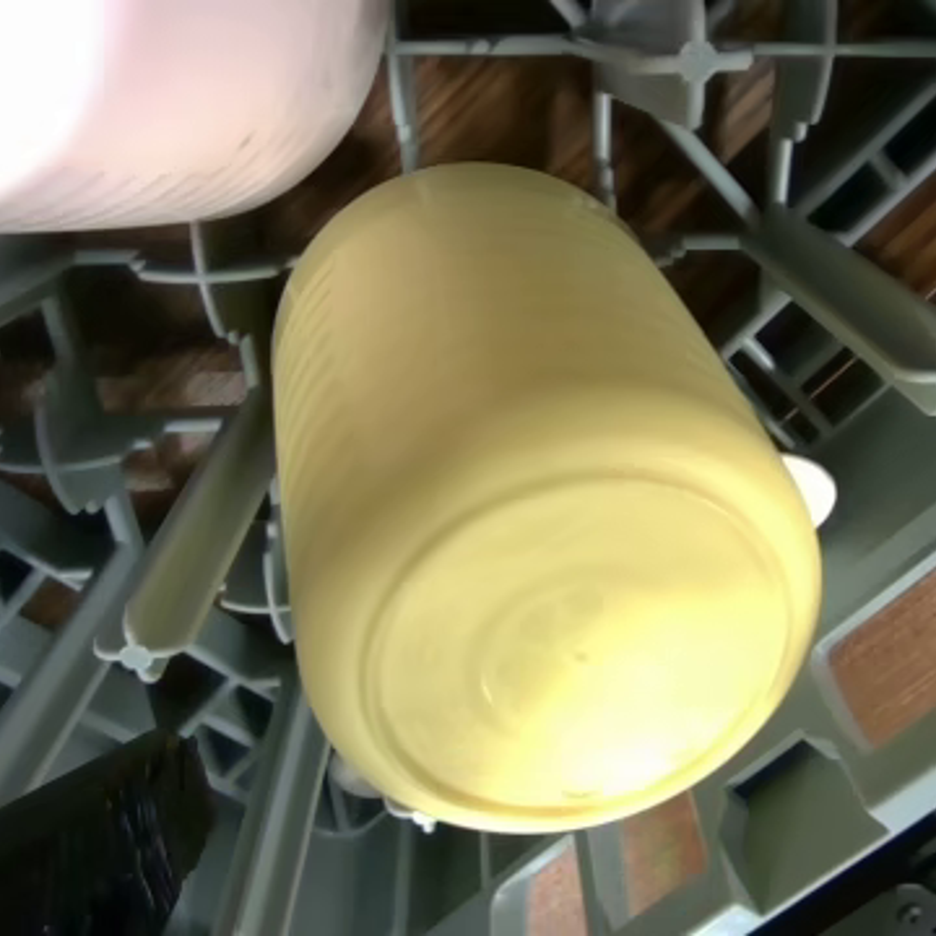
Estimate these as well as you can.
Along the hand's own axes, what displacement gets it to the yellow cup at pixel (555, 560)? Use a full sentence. Expressed in the hand's own frame, the displacement to the yellow cup at pixel (555, 560) is 0.4 centimetres left, 2.7 centimetres up and 0.1 centimetres forward.
